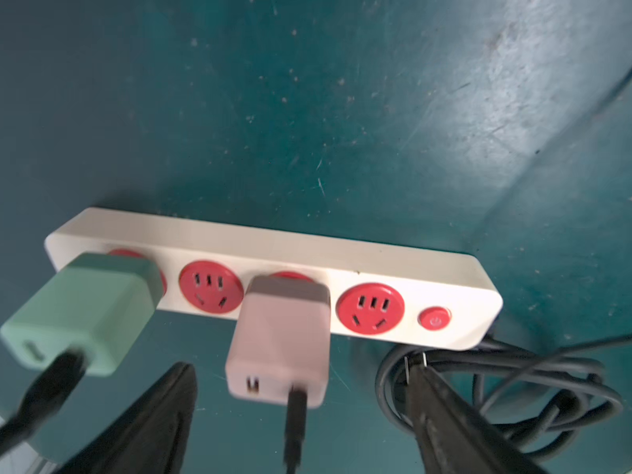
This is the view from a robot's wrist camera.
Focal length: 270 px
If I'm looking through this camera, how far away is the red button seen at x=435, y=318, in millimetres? Approx. 149 millimetres
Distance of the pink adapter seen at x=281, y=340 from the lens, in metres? Approx. 0.115 metres
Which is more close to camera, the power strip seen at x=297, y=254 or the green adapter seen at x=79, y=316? The green adapter
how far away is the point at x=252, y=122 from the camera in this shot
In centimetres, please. Approx. 12.8 centimetres
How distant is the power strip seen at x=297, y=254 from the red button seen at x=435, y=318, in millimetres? Approx. 82 millimetres
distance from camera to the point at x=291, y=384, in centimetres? Approx. 10.8 centimetres
